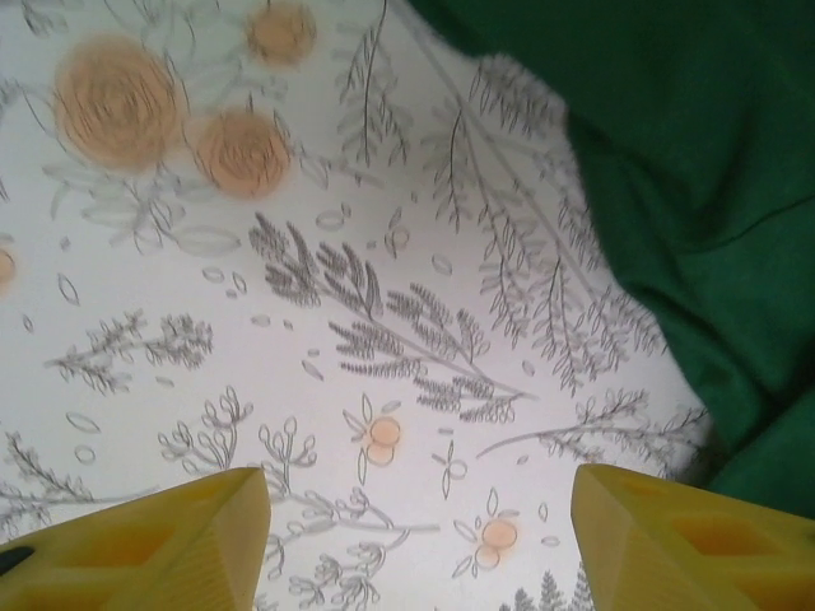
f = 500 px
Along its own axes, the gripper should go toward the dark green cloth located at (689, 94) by 7.5 cm right and 6.5 cm up.
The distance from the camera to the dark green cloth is 13.7 cm.
